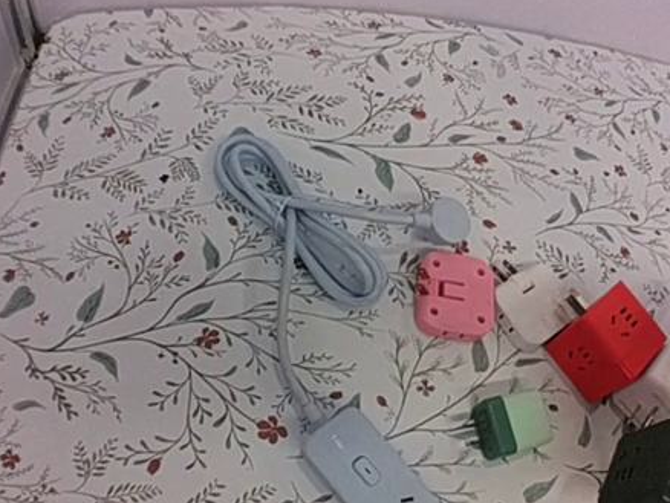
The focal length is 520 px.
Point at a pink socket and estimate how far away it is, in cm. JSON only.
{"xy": [456, 285], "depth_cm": 38.3}
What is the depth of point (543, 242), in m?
0.441
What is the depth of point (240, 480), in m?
0.303
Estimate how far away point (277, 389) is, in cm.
33.7
